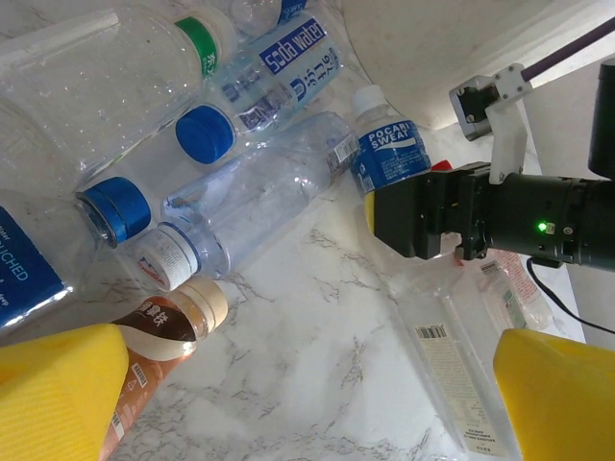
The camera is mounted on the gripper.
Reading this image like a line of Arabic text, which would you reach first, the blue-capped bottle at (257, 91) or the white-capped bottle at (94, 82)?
The blue-capped bottle
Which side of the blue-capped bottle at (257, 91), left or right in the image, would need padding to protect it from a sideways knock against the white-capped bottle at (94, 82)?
Left
